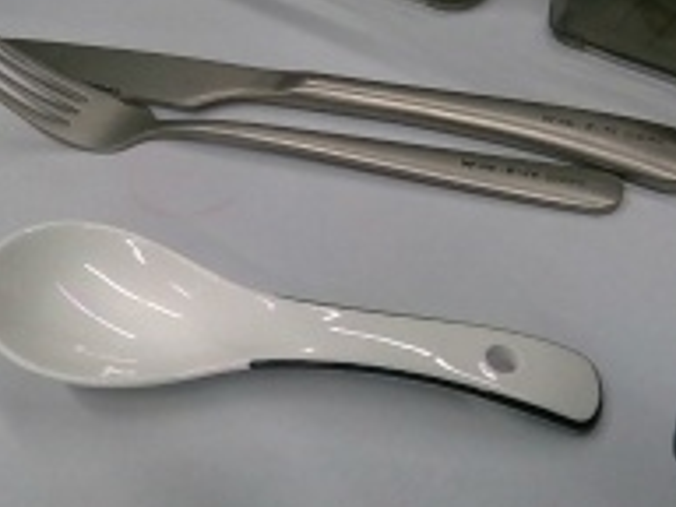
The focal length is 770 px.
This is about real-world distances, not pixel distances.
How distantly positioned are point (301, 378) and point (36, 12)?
0.650 ft

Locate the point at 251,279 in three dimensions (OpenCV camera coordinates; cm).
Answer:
(-2.2, 0.6, 18.7)

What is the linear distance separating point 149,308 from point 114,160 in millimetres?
63

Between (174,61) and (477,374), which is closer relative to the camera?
(477,374)

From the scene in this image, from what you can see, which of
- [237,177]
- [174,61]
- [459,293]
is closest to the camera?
[459,293]

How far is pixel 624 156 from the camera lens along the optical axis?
0.640 feet

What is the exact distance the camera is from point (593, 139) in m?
0.200

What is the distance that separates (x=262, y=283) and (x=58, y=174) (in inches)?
3.12

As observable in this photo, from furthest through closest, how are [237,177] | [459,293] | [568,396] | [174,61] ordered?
[174,61] > [237,177] > [459,293] > [568,396]

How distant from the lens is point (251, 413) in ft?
0.534

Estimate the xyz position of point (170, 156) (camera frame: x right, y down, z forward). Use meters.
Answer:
(-0.049, -0.028, 0.219)

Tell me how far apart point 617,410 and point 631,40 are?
109mm

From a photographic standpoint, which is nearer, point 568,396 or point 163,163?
point 568,396

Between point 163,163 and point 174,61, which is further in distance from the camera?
point 174,61

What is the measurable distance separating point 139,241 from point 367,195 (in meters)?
0.060

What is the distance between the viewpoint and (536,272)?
0.591 ft

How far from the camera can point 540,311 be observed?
0.568 ft

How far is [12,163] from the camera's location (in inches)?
8.87

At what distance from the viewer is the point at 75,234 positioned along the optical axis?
0.178 m

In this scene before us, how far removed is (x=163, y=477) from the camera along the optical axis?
0.155 m

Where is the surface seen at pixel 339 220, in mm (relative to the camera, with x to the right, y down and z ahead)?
(0, -8, 196)

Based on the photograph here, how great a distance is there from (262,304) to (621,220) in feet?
0.281

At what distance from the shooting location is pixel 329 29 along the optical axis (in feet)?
0.816
